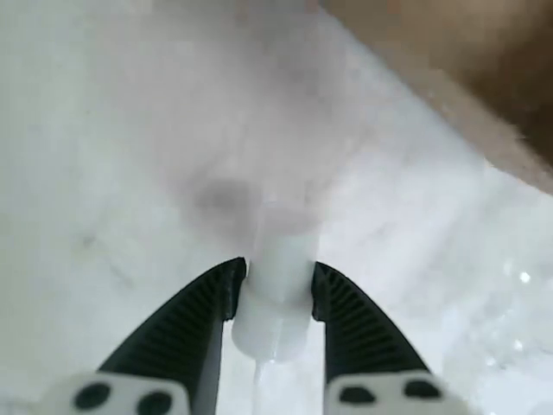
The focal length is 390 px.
The camera sees the surface at (341, 313) at a depth of 106 mm.
The estimated distance from the surface at (401, 222) to the table @ (104, 156) is 102 mm.
The vector from the surface at (92, 218) to the surface at (391, 50) has a length of 111 mm.
The surface at (319, 29) lies at a distance from the surface at (462, 46) of about 42 mm.
The distance between the lens and the surface at (462, 46) is 113 mm.
The distance from the camera to the surface at (319, 29) is 112 mm.
